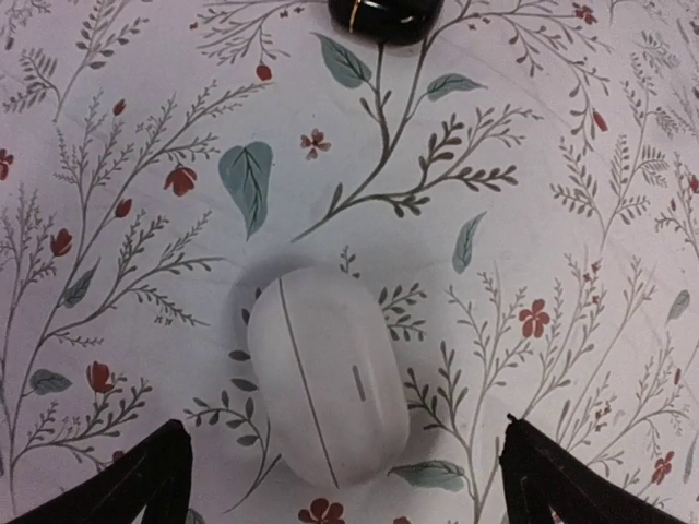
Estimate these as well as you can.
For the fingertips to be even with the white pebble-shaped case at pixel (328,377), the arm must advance 1.0 cm.
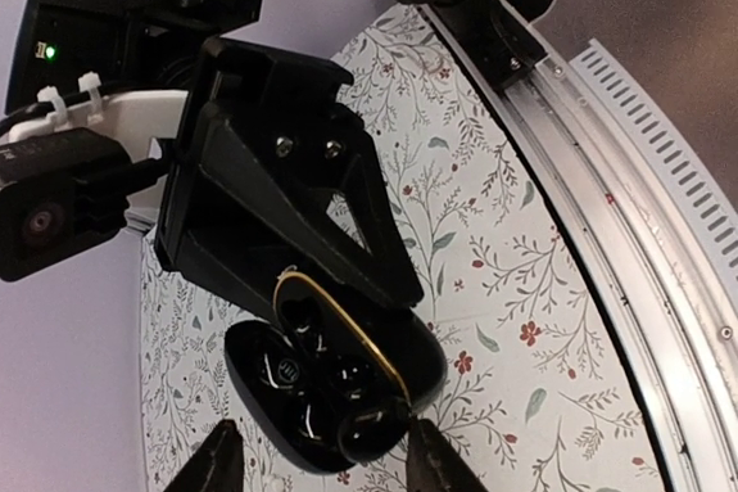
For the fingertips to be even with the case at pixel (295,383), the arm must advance 2.3 cm.
